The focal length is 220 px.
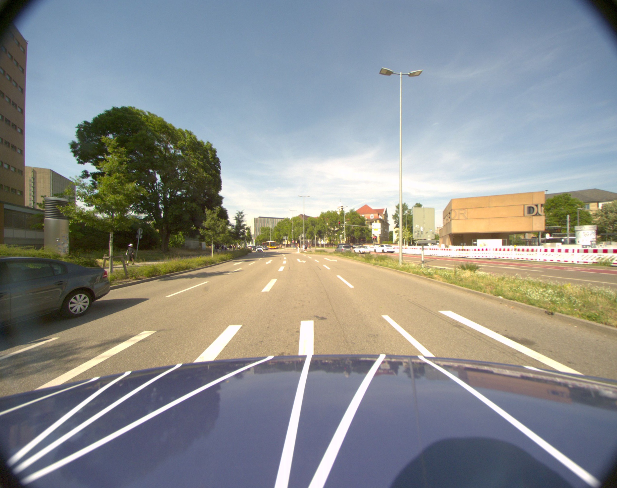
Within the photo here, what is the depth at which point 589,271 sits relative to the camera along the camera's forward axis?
11584mm

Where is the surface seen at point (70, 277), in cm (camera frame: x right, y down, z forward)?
(-549, 71, 497)

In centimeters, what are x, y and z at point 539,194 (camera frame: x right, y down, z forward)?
(2720, -613, 2567)

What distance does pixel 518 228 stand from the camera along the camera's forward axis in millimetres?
26546

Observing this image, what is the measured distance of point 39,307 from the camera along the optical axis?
4242 mm

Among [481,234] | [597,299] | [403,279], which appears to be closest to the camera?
[597,299]

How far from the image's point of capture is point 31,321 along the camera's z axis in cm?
415

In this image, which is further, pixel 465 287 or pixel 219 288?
pixel 219 288

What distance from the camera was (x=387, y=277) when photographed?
34.1 feet

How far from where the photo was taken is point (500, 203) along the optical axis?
27269mm

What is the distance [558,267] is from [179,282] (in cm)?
2211

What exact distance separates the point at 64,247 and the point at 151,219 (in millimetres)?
13344

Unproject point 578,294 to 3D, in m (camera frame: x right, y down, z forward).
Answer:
(7.41, 1.34, 5.99)

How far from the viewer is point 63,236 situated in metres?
12.8

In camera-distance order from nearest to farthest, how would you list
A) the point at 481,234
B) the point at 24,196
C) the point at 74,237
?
the point at 74,237, the point at 481,234, the point at 24,196

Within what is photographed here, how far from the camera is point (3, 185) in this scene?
34013 mm

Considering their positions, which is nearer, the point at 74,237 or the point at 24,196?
the point at 74,237

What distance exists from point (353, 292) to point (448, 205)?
34.7 m

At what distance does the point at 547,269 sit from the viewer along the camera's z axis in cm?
1284

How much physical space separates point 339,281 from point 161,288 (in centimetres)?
759

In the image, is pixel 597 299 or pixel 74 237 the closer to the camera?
pixel 597 299

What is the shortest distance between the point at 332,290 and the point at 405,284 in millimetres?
3008

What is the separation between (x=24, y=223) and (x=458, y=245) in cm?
4982
